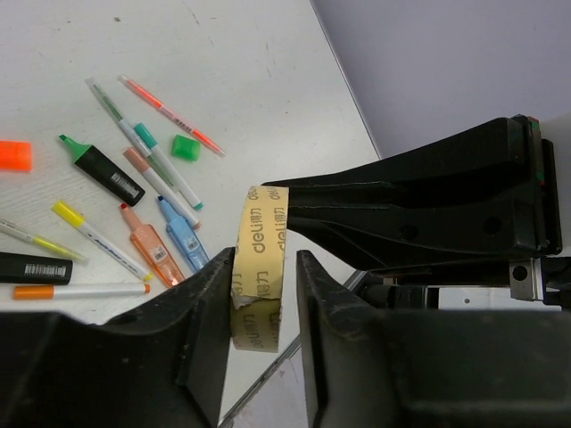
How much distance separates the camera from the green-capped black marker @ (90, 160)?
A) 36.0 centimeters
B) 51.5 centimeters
A
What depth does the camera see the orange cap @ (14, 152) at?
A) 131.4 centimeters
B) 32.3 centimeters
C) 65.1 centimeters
B
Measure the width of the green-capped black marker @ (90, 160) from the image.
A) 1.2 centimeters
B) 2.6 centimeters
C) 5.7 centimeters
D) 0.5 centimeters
B
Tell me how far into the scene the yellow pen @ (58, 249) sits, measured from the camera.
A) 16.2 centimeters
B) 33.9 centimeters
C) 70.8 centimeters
B
